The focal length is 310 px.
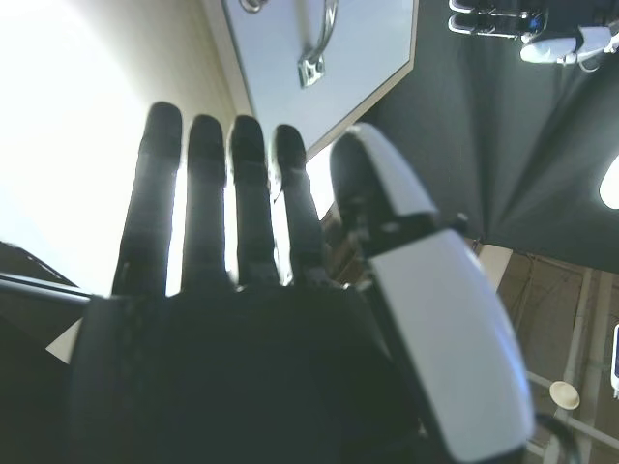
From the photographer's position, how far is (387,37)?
0.278m

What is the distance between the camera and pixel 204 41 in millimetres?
148

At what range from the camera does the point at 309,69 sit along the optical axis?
20.3cm

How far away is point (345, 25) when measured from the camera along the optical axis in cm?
22.0

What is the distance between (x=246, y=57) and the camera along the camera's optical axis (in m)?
0.163

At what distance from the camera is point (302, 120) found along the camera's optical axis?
22.4cm

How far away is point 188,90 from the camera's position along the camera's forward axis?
168 mm

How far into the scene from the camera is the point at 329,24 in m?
0.181

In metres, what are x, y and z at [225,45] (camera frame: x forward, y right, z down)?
(0.152, -0.043, -0.103)

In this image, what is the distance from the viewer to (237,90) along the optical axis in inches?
6.62

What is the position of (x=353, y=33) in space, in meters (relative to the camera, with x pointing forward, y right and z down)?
(0.231, 0.033, -0.166)
